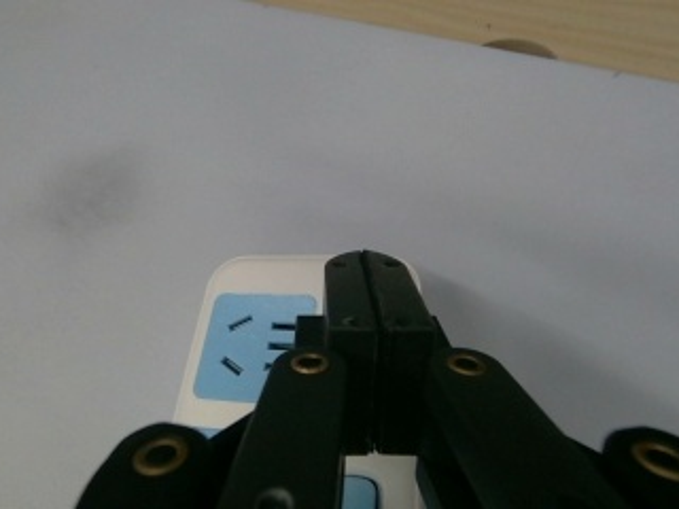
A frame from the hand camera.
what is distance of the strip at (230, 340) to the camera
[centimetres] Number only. 13.9
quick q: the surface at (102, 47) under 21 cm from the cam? no
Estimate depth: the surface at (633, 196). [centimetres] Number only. 17.4
